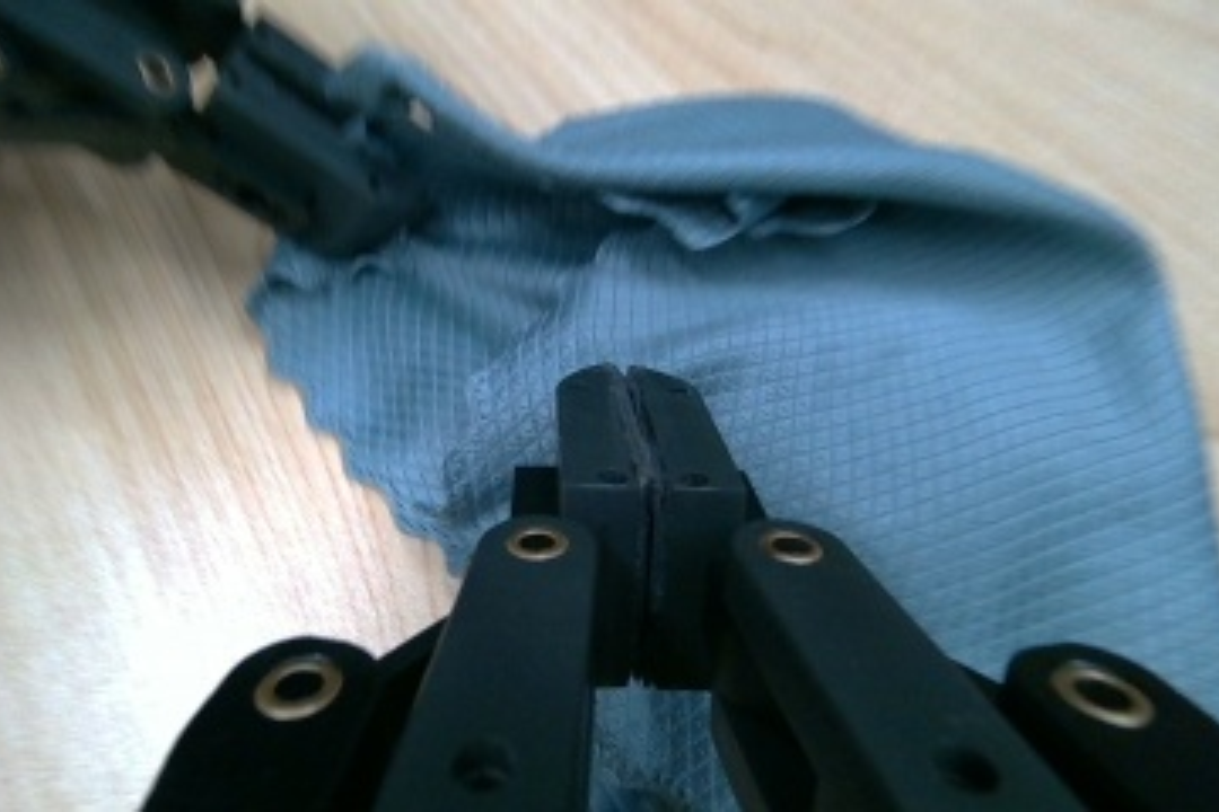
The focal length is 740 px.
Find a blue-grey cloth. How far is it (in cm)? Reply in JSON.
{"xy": [902, 306], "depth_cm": 11.7}
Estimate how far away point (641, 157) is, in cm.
12.2
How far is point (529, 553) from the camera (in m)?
0.070
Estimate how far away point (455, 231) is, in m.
0.135
